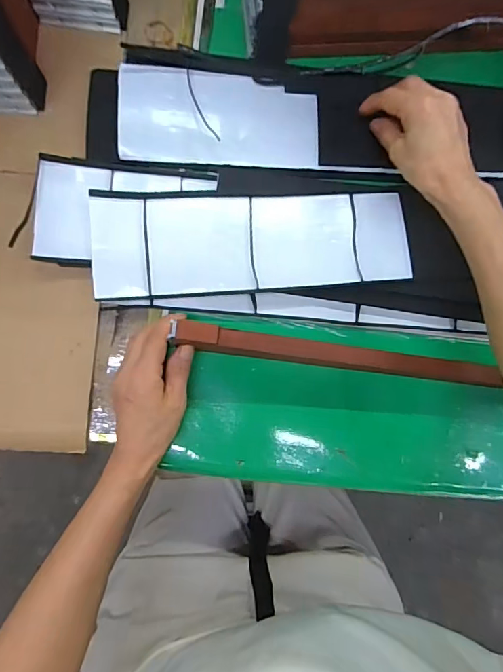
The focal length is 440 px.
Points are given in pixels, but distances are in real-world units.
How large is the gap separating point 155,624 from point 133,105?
53.8cm

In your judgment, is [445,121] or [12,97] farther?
[12,97]

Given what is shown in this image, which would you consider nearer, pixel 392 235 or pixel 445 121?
pixel 445 121

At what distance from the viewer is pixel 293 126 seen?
434 mm

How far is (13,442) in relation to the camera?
1.270 ft

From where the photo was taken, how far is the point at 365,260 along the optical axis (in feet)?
1.36

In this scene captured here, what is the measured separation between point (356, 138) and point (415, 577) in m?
1.03

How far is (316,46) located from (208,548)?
571 millimetres

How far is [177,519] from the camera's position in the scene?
55.2cm

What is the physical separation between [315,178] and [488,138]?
182 millimetres

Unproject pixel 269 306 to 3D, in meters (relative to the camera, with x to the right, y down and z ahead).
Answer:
(0.017, -0.028, 0.420)

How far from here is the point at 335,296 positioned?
16.65 inches

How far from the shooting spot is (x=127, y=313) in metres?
0.41

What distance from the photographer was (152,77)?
42.6 centimetres

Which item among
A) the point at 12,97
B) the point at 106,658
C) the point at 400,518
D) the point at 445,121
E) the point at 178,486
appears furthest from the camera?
the point at 400,518

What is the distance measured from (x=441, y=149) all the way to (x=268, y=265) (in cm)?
17.0

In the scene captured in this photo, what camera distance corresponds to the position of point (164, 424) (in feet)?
1.18

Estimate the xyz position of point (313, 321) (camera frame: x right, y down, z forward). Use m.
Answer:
(0.061, -0.014, 0.425)

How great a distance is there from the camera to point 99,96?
0.43 meters

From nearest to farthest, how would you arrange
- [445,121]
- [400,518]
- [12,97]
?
[445,121]
[12,97]
[400,518]

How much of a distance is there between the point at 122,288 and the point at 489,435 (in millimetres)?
376

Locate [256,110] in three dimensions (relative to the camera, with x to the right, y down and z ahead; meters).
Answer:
(0.005, -0.223, 0.430)
